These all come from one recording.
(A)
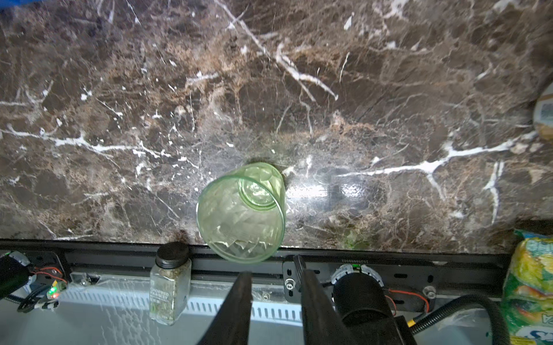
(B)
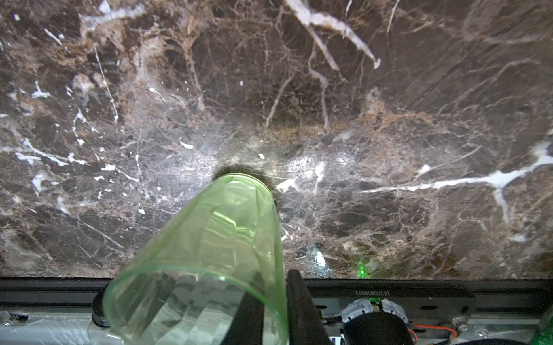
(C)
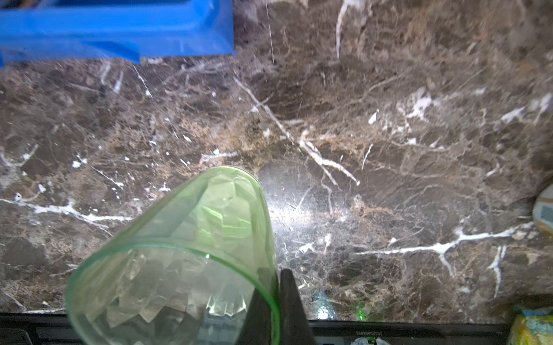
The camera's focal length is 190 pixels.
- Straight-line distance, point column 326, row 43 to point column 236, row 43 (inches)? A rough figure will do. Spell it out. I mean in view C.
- Four inches.
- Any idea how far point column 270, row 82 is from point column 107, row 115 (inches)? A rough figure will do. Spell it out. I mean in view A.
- Nine inches.
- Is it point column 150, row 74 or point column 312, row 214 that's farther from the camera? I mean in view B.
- Point column 312, row 214.
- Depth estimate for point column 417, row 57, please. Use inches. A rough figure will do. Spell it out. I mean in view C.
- Seven inches.
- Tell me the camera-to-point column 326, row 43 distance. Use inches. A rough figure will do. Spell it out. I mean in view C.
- Seven inches.
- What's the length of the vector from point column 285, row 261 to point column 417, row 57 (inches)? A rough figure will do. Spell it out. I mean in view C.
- Ten inches.
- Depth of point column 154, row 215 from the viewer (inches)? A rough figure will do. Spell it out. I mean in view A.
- Twelve inches.
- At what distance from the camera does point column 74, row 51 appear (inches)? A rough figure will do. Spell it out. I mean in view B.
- Five inches.
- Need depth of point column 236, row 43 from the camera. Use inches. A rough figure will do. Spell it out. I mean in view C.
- Eight inches.
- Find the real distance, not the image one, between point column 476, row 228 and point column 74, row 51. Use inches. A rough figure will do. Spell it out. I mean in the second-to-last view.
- Thirteen inches.
